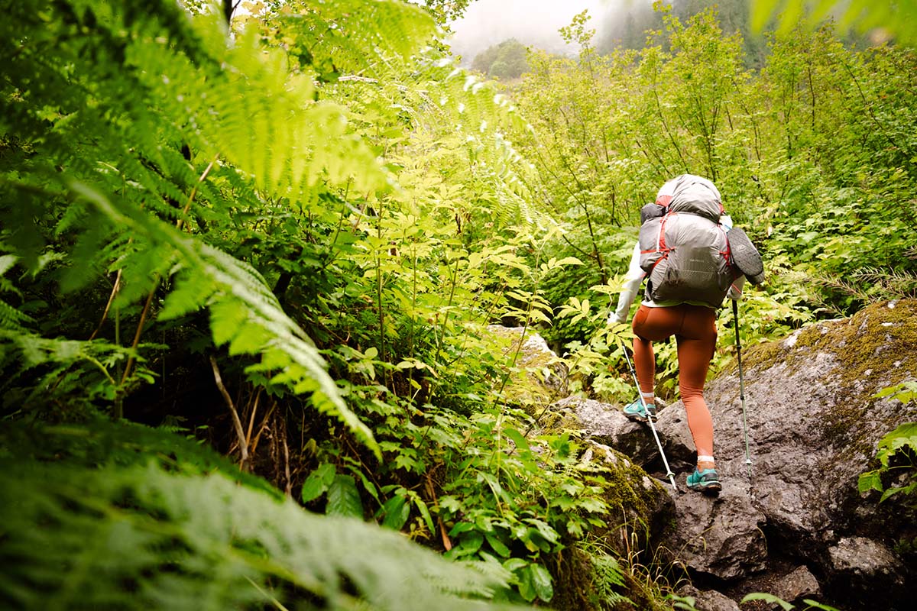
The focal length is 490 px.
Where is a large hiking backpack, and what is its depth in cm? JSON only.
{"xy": [688, 247], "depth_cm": 241.3}
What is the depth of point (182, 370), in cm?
140.6
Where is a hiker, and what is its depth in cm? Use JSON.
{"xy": [679, 306], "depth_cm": 256.0}
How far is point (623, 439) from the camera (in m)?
2.750
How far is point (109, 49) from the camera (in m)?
0.923
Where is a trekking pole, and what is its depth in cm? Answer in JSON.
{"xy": [742, 384], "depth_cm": 271.8}
